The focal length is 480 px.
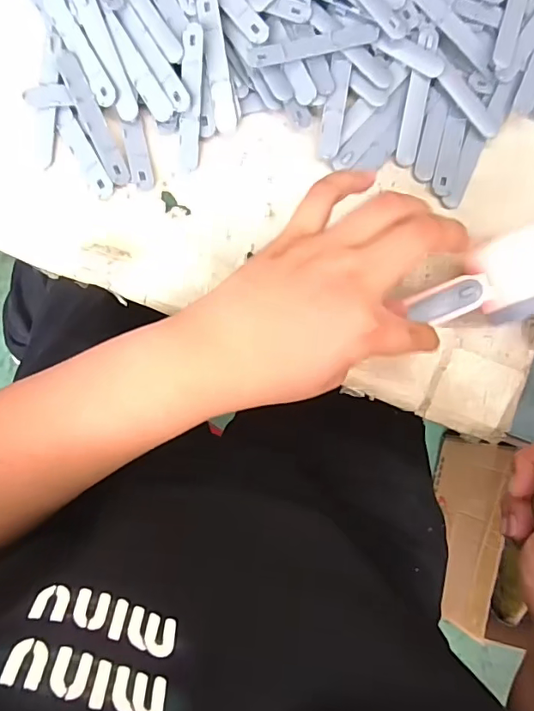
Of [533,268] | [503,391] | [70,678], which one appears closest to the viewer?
[70,678]

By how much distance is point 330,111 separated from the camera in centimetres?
35.2

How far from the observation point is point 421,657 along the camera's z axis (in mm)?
294

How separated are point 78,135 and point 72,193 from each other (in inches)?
1.63

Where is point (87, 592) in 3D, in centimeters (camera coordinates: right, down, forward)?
(-7.9, 10.4, 20.6)

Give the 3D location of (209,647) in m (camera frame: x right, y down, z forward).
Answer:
(-0.027, 0.135, 0.219)

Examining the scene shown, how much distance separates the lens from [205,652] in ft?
0.71

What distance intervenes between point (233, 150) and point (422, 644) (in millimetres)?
353

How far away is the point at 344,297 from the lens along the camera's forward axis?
0.24 meters

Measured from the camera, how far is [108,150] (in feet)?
1.10

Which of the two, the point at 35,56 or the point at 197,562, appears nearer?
the point at 197,562

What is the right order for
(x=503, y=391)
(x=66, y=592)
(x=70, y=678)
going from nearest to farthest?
(x=70, y=678)
(x=66, y=592)
(x=503, y=391)

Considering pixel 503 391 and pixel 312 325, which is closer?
pixel 312 325

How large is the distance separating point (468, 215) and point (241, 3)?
220 mm

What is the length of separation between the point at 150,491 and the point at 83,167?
0.23 meters

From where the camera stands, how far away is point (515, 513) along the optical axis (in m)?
0.31

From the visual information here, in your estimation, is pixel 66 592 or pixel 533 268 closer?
pixel 66 592

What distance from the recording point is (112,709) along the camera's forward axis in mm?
177

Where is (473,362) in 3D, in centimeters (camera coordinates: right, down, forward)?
(14.7, 0.5, 35.7)

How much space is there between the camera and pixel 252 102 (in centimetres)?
35.0

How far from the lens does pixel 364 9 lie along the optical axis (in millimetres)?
347

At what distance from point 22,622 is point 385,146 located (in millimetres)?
364

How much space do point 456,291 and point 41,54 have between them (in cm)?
32.3
